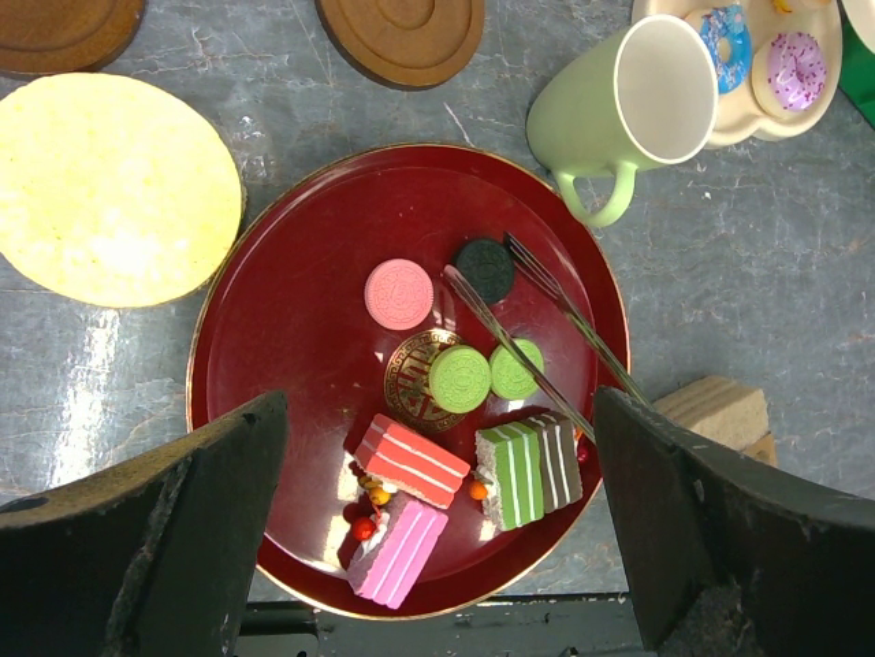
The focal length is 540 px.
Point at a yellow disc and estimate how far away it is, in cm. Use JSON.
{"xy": [110, 185], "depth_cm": 24.1}
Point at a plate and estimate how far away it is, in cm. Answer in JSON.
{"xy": [287, 329], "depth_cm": 31.7}
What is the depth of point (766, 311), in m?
0.510
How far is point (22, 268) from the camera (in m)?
0.230
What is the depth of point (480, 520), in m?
0.384
